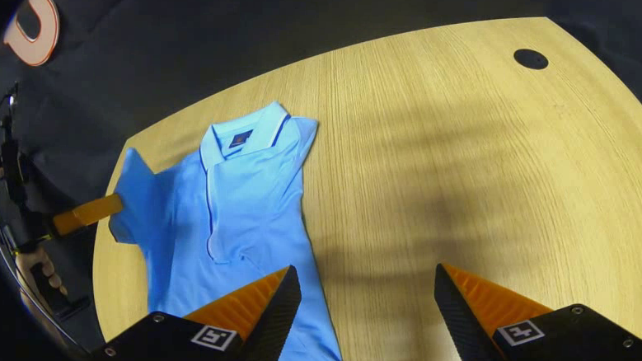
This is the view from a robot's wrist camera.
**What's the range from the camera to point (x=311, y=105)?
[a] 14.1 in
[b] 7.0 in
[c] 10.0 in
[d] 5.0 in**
[a] 14.1 in

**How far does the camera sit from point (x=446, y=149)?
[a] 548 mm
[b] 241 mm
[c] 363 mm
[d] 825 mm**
[b] 241 mm

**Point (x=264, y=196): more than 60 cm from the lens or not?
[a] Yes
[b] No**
[b] No

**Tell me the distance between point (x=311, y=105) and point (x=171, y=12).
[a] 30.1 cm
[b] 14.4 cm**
[a] 30.1 cm

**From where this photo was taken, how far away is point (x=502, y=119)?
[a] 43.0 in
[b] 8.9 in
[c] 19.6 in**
[b] 8.9 in

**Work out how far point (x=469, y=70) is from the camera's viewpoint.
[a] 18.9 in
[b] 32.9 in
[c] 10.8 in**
[c] 10.8 in

